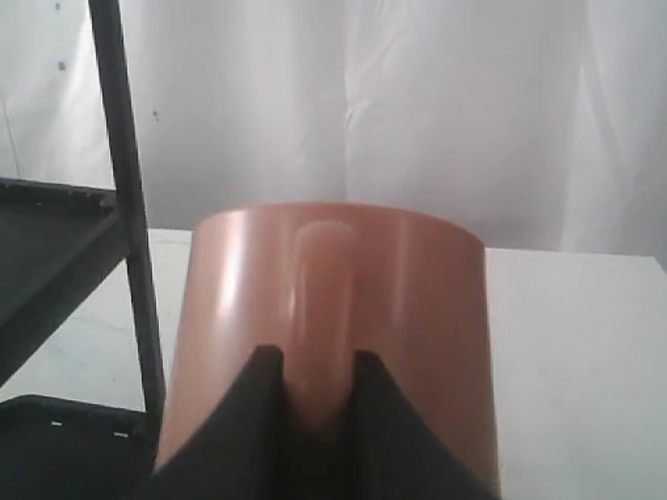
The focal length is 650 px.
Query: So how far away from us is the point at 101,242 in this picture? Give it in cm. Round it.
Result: 31 cm.
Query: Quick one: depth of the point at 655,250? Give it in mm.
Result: 702 mm.
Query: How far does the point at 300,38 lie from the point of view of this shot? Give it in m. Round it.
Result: 0.63 m.
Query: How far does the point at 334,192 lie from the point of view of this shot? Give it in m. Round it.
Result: 0.71 m.
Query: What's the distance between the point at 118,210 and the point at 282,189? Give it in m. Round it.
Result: 0.39 m.
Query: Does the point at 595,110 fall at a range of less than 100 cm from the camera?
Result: Yep.
